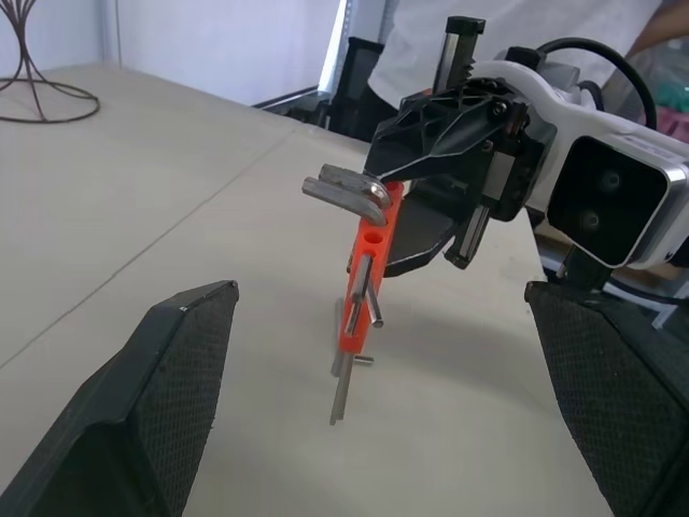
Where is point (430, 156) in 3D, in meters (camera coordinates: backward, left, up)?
(-0.132, -0.027, 0.033)

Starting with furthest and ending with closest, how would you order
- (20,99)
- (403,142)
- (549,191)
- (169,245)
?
(20,99) > (169,245) > (549,191) > (403,142)

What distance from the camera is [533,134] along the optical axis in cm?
17.0

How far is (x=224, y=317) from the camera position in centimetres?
9.4

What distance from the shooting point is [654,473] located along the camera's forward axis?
0.06 meters

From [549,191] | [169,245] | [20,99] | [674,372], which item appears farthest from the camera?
[20,99]

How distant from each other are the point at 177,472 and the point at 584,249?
0.17m

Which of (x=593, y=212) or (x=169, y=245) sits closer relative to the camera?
(x=593, y=212)

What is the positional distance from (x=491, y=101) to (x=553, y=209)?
2.24 inches

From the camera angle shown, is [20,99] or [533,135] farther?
[20,99]

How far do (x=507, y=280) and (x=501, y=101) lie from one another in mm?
335

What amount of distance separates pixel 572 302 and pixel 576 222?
11.1 centimetres

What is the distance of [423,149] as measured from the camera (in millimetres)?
136

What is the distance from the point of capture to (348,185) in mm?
114

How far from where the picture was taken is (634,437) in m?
0.07

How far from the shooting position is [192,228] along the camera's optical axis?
0.41m

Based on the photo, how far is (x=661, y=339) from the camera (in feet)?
0.23

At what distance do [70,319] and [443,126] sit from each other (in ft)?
0.92

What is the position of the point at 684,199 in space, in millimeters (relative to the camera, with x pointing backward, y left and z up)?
(-149, -121, 22)

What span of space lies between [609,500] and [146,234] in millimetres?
395

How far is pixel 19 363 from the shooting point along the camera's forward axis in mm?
257

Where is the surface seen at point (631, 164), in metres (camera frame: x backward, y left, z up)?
(-0.153, -0.105, 0.036)
